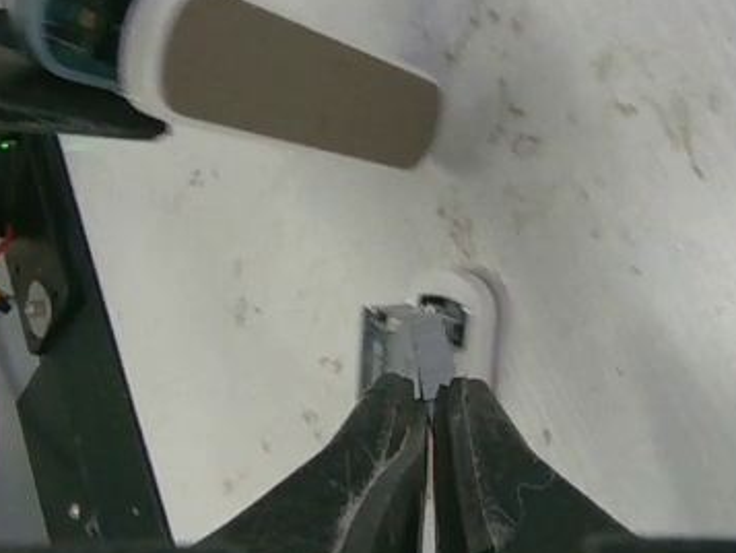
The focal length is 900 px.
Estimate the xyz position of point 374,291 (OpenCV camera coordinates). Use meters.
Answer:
(0.003, 0.005, 0.287)

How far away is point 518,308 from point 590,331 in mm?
24

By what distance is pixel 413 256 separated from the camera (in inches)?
10.71

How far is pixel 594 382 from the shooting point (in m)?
0.220

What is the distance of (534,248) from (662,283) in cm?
4.0

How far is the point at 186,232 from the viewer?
38.3 centimetres

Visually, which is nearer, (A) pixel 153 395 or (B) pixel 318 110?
(B) pixel 318 110

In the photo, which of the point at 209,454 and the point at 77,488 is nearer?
the point at 209,454

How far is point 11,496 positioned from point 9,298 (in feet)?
0.397

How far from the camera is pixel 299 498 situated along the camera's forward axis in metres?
0.090

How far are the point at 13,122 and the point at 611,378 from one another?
145 millimetres

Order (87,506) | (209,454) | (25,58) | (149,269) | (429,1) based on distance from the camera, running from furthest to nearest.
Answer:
1. (87,506)
2. (149,269)
3. (209,454)
4. (429,1)
5. (25,58)

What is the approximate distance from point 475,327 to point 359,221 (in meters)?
0.066

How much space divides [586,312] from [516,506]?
14.2 cm

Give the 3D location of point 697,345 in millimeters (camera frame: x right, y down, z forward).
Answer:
(75, 16, 197)

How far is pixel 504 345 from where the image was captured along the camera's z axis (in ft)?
0.803

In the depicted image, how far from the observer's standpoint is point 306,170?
31.5 cm

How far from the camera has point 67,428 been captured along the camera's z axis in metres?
0.486

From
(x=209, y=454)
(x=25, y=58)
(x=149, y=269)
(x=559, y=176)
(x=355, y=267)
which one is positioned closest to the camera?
(x=25, y=58)

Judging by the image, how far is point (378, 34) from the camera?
0.922ft

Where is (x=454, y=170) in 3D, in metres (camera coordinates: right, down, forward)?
(0.025, -0.030, 0.257)

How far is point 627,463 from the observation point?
21.3cm
